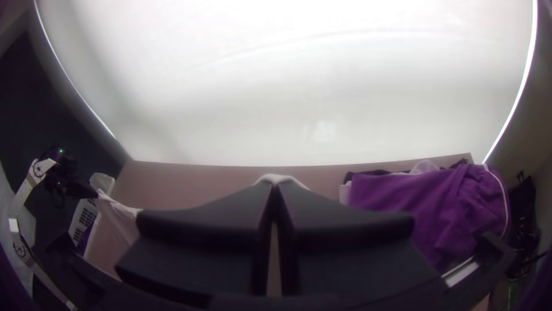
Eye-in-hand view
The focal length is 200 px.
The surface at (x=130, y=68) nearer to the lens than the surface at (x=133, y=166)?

Yes

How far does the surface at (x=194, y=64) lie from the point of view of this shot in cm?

43.9 centimetres, roughly.

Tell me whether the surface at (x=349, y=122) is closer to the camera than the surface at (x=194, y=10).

No

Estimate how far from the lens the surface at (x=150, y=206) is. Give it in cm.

47.9 centimetres from the camera.

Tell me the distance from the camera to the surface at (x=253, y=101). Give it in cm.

49.0 centimetres from the camera.

